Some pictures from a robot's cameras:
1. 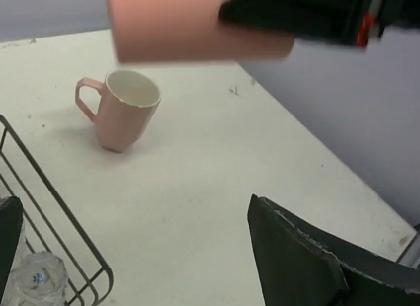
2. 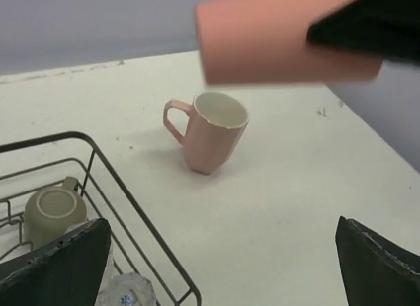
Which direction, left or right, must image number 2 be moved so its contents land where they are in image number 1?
Left.
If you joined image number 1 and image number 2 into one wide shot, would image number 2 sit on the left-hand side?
Yes.
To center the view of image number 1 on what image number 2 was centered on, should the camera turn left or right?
Left.
